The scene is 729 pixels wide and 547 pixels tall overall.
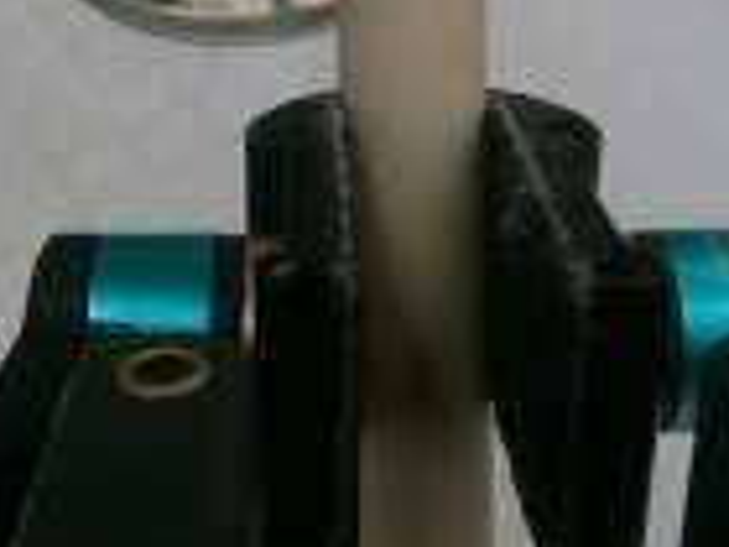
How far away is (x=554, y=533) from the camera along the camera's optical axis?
0.084m

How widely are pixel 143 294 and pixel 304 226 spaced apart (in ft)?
0.042

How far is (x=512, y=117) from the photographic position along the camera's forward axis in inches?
3.81

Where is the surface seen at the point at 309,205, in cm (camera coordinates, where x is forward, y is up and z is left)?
(8.4, 0.5, 0.4)

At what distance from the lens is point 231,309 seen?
0.081m

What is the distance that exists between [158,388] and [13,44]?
0.311m

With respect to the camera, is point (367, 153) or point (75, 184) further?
point (75, 184)

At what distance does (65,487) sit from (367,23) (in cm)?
5.0

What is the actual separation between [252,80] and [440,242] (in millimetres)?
252

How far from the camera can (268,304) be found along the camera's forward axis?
76 millimetres

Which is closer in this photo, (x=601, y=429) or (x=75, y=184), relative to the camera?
(x=601, y=429)

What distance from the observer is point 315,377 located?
0.077m

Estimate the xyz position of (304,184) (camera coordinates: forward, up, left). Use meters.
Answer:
(0.086, 0.007, 0.005)

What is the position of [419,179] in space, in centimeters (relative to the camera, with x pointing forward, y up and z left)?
(9.8, 0.8, -0.5)

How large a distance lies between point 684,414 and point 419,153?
0.031m

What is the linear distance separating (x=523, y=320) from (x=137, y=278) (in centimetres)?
2.9

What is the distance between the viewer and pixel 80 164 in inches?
12.79

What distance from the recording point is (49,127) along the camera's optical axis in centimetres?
33.2

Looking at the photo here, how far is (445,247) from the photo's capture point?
0.100m

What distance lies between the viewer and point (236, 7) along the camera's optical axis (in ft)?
1.158
